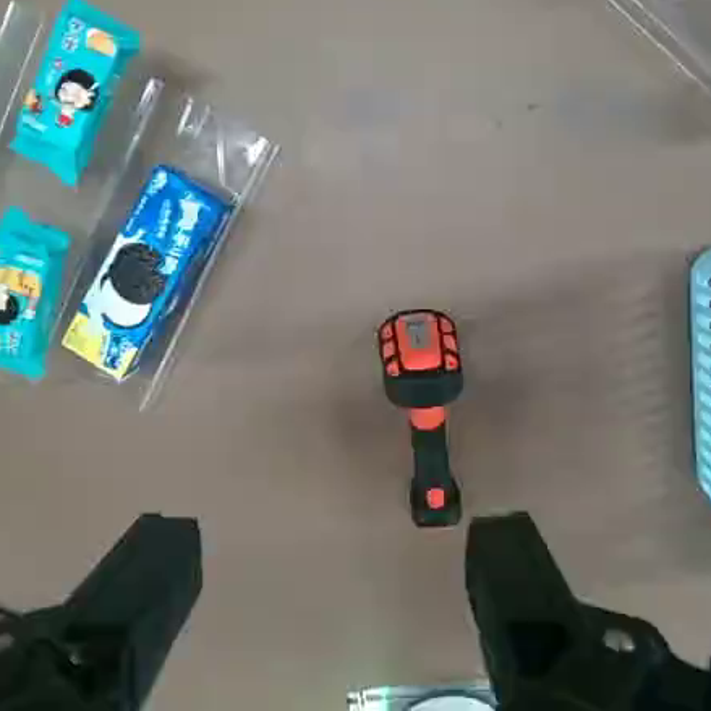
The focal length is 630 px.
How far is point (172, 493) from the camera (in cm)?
65.4
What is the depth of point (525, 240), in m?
0.595
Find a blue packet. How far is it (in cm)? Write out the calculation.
Location: (93, 46)
Endpoints: (40, 163), (106, 13)
Span in the image = √((106 - 40)² + (163 - 13)²) = 164 px
Real span ≈ 12.0 cm
Distance = focal length × real span / span in the image = 630 × 12.0 / 164 = 46.1 cm
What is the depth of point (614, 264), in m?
0.598
